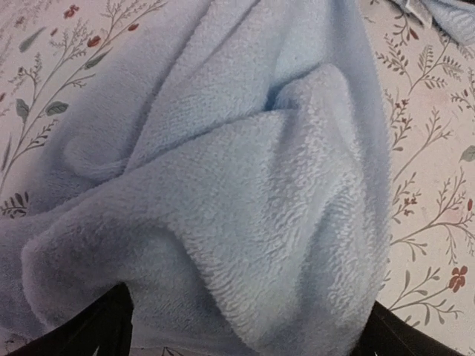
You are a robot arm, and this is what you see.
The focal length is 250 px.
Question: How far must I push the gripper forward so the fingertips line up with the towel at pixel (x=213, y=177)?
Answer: Roughly 1.5 cm.

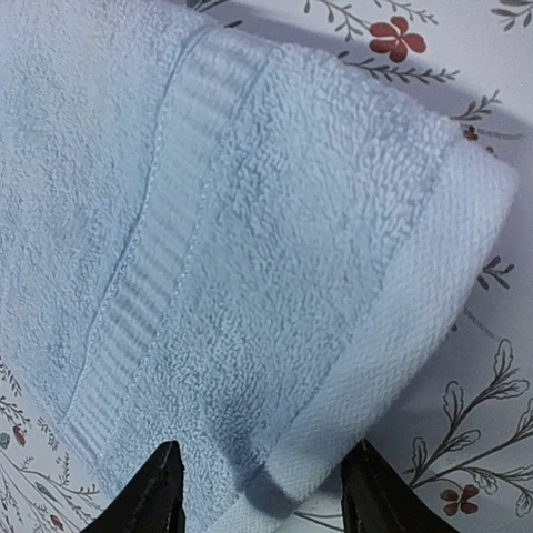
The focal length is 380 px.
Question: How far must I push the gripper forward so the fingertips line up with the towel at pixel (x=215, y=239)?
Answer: Roughly 2.6 cm.

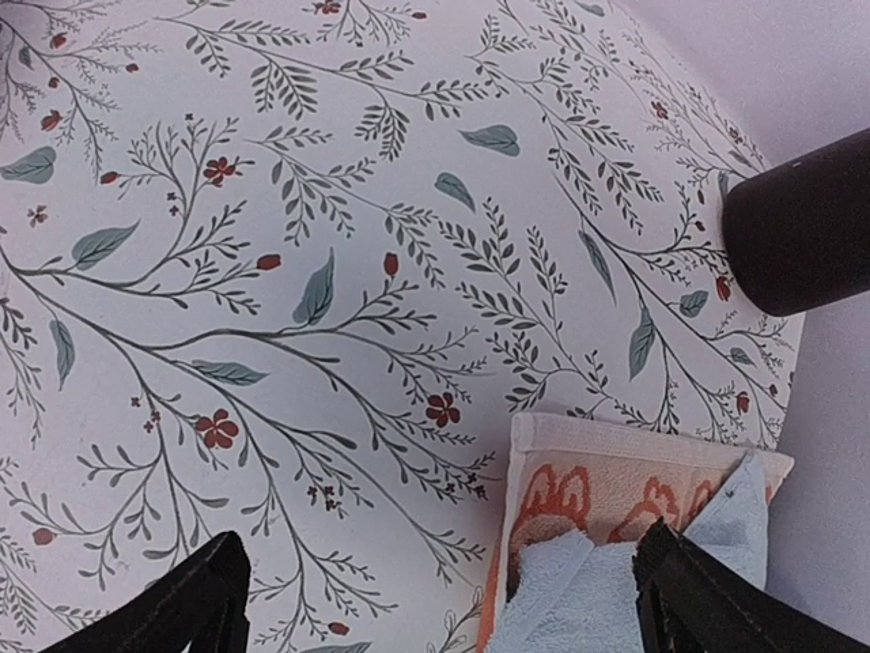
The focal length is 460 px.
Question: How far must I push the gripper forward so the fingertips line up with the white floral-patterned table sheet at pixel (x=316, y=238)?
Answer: Roughly 11.8 cm.

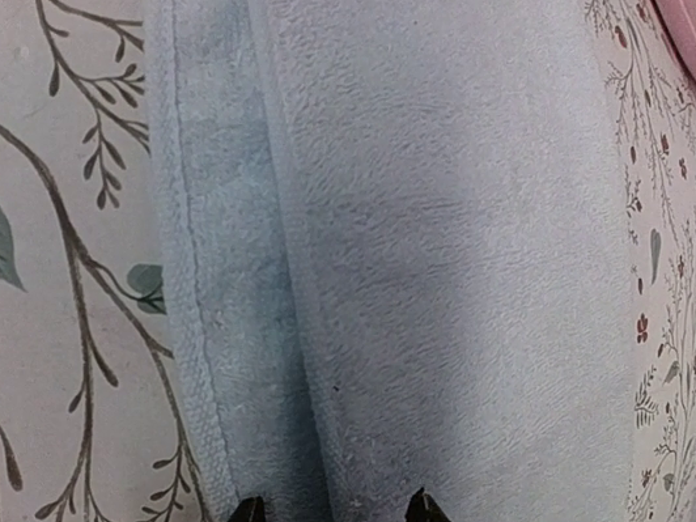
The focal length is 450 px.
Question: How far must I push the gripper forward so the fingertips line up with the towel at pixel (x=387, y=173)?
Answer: Roughly 5.3 cm.

